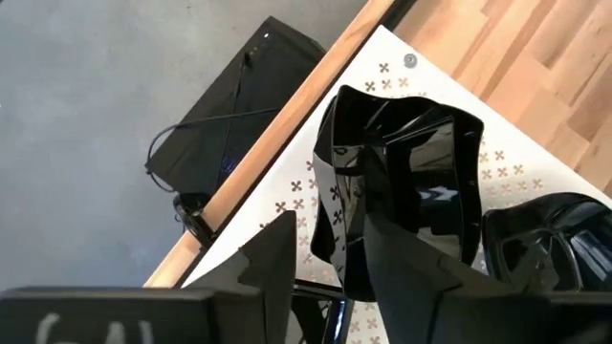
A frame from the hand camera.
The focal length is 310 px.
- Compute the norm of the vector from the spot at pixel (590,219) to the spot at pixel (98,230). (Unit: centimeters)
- ~135.5 cm
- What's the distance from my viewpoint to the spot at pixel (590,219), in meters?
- Roughly 0.177 m from the viewpoint.
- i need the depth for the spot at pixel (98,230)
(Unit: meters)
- Its depth is about 1.135 m.
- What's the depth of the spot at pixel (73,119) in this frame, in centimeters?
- Close to 116.0 cm.
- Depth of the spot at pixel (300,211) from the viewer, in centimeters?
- 19.1 cm from the camera.
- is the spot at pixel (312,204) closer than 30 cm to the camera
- yes
